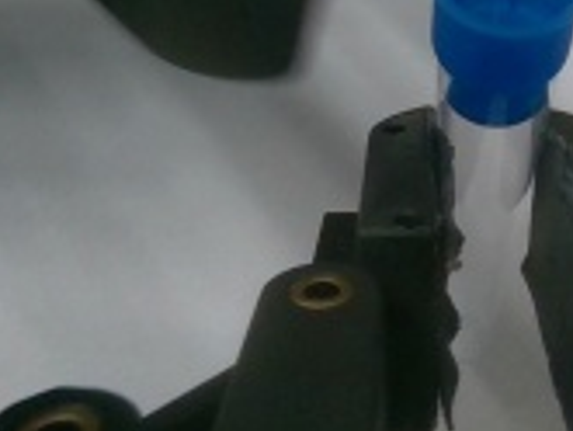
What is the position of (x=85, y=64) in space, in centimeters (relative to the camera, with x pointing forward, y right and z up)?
(29.4, -7.4, 5.7)

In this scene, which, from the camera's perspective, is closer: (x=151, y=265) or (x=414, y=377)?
(x=414, y=377)

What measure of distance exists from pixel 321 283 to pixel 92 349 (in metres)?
0.173

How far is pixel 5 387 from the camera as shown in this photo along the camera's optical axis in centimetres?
23.2

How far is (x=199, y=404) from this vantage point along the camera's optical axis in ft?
0.232

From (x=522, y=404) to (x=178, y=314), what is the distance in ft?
0.336

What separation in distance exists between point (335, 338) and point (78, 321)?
186 mm

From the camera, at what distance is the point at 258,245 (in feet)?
0.793

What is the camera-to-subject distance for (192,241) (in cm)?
24.6

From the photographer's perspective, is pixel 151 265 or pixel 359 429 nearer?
pixel 359 429

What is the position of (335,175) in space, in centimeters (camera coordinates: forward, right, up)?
(25.0, 1.7, 1.3)

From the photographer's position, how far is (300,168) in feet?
0.835

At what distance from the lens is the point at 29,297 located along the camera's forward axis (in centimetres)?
24.6

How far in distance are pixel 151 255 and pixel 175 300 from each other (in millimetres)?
18

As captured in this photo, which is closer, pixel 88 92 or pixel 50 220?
pixel 50 220

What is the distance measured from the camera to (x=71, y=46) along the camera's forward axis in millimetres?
301

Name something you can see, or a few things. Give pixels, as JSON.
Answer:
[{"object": "blue-capped tube", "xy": [505, 57]}]

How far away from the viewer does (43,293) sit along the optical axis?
24.5 centimetres
